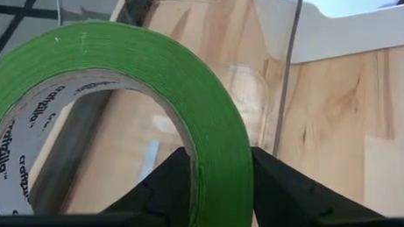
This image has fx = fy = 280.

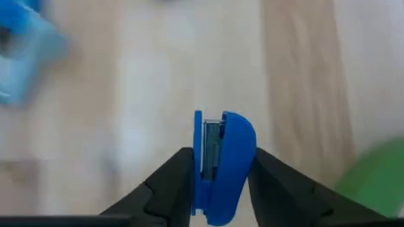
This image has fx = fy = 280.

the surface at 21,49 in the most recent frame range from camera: 14.6 cm
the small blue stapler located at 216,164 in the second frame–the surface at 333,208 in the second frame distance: 4.9 cm
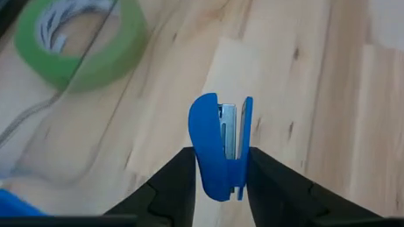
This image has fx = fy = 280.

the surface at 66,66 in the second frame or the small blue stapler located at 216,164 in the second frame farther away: the surface at 66,66 in the second frame
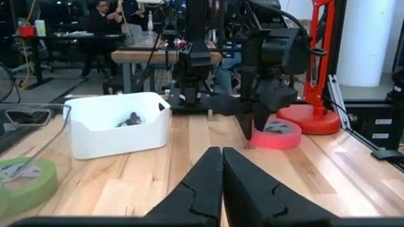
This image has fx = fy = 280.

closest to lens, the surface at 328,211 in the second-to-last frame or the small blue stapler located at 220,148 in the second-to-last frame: the surface at 328,211 in the second-to-last frame
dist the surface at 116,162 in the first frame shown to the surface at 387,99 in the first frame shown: 23.1 cm
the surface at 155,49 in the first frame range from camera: 9.5 cm
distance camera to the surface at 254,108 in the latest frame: 56.3 cm
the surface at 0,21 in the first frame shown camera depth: 165.9 cm
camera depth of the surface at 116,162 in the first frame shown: 24.0 cm
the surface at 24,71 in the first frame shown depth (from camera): 9.2 cm
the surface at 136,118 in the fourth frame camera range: 64.8 cm
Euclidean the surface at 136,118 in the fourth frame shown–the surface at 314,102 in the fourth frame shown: 42.1 cm
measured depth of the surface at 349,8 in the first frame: 27.7 cm
